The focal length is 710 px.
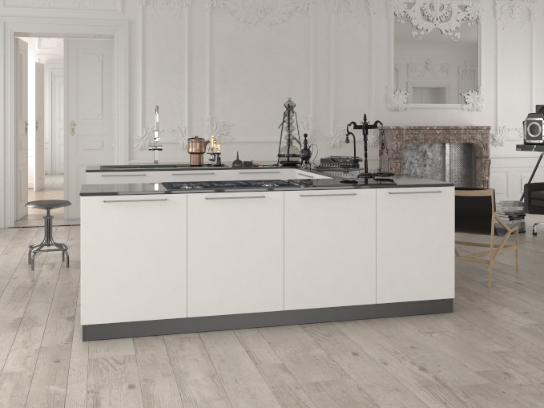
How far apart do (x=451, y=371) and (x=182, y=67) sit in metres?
6.36

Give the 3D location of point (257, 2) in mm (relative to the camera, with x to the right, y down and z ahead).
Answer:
(-197, -2714, 9322)

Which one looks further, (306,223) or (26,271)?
(26,271)

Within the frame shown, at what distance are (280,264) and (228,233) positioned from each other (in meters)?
0.39

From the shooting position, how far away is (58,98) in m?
17.5

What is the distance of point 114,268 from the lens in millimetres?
4356

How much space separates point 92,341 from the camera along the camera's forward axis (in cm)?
437

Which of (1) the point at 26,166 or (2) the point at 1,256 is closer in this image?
(2) the point at 1,256

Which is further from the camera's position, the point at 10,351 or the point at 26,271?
the point at 26,271

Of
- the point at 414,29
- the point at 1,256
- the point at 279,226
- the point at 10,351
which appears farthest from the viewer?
the point at 414,29

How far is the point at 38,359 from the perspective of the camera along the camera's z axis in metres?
4.06

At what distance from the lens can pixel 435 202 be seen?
15.8ft

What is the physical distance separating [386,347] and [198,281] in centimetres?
120

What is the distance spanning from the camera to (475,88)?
10.2 m

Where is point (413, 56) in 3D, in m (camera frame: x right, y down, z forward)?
(2.03, -2.11, 9.95)

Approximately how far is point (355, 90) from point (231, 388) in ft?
22.3

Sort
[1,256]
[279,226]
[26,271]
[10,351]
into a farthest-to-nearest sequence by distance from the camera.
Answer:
[1,256]
[26,271]
[279,226]
[10,351]

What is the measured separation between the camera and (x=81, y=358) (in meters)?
4.07

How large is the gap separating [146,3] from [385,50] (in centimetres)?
338

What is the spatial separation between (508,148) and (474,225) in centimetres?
507

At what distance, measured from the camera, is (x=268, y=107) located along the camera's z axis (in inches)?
375

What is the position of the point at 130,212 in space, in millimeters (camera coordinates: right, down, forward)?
(-851, 49, 4335)

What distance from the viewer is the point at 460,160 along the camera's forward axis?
1026 centimetres
